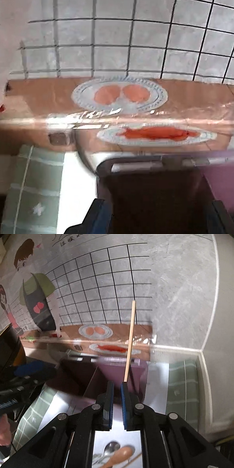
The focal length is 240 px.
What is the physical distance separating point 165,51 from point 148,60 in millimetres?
22

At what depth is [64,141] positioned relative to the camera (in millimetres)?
328

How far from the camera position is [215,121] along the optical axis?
31.9 cm

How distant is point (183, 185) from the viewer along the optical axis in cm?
20.6

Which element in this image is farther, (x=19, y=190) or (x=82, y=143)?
(x=82, y=143)

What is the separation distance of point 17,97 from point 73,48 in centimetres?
10.1

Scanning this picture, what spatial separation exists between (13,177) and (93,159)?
4.50 inches

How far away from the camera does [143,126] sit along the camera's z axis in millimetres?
322

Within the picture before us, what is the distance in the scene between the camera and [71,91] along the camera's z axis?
0.297 metres

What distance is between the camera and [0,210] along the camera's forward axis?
26.2 centimetres

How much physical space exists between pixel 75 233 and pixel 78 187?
210mm

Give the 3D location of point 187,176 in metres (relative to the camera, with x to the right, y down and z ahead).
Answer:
(0.061, 0.052, 0.203)

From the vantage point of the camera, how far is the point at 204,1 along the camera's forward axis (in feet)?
0.739

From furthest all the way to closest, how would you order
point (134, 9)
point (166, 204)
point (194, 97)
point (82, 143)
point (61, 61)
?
point (82, 143), point (194, 97), point (61, 61), point (134, 9), point (166, 204)

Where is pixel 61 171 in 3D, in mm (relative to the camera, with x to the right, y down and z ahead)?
(-76, 71, 314)

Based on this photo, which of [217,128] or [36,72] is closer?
[36,72]

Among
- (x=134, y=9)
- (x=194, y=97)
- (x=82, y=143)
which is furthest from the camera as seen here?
(x=82, y=143)

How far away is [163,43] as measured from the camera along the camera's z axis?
25.8 centimetres

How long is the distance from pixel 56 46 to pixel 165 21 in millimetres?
121

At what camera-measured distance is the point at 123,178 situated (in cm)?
19.5

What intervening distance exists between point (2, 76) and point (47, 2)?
0.357 feet

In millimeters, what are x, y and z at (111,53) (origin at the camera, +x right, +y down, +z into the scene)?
(-7, -71, 266)

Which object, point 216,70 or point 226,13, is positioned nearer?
point 226,13
